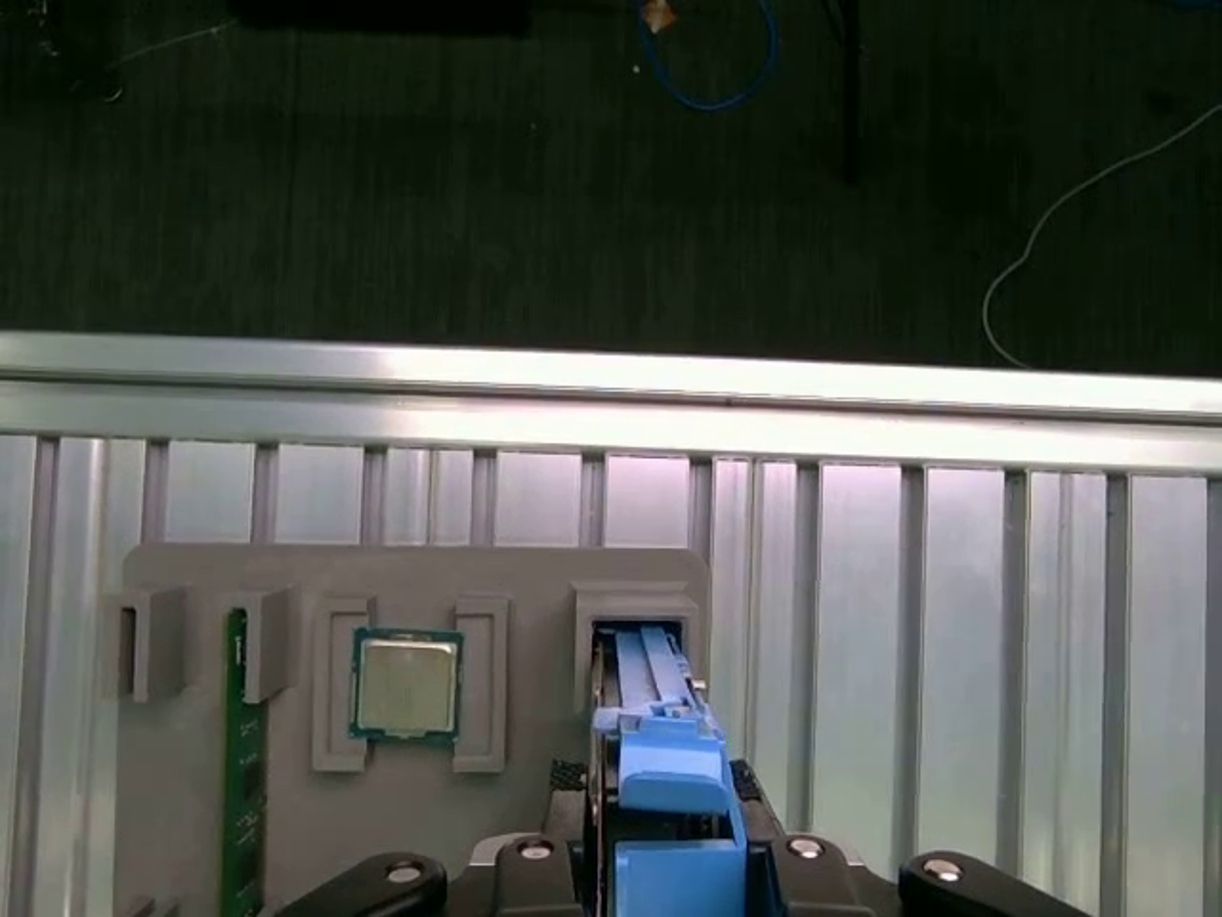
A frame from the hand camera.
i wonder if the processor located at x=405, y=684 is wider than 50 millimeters no
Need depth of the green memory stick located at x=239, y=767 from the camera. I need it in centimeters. I'd say 24.4 centimeters.
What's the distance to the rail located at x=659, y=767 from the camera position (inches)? Somewhere near 5.0 inches.
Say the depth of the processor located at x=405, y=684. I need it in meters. Roughly 0.251 meters from the viewpoint.
